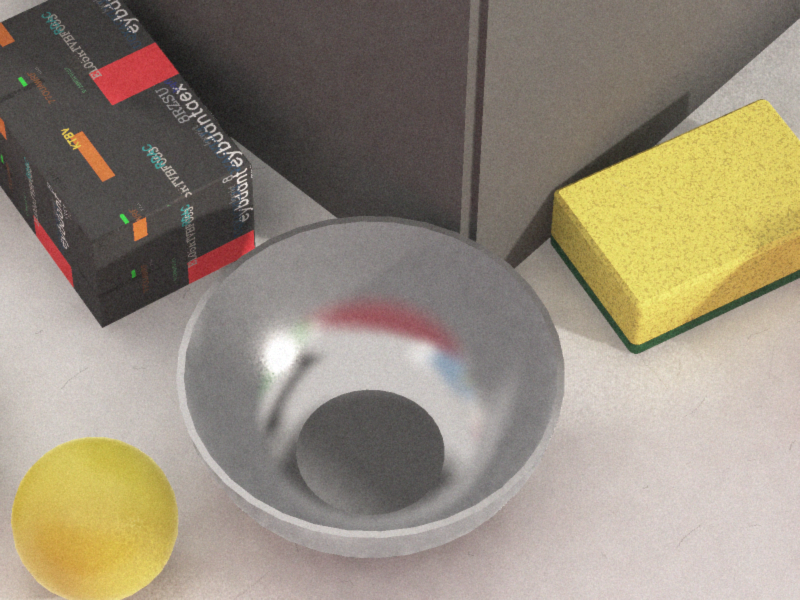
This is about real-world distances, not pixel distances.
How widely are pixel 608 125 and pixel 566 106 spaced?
0.05 metres

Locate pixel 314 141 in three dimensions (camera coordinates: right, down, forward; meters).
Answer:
(-0.037, -0.069, 1.355)

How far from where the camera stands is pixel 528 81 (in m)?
1.27

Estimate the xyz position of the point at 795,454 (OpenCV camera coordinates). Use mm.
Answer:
(166, 65, 1316)

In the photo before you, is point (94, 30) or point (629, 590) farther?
point (94, 30)

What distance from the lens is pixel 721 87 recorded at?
1431mm

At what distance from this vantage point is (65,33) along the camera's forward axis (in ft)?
4.47

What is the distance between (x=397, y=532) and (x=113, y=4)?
0.30 meters

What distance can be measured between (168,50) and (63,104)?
0.08 meters

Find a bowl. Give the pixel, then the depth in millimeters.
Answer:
[370, 384], 1329 millimeters

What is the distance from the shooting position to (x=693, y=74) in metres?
1.40

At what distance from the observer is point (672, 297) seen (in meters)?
1.32

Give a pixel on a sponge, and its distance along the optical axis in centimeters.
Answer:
(686, 226), 133.9 centimeters

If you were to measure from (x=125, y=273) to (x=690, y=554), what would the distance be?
0.872 ft

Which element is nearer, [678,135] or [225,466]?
[225,466]

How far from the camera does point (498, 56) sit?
4.037 feet

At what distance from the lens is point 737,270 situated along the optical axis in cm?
133.3

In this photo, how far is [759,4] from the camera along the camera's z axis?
4.617 ft
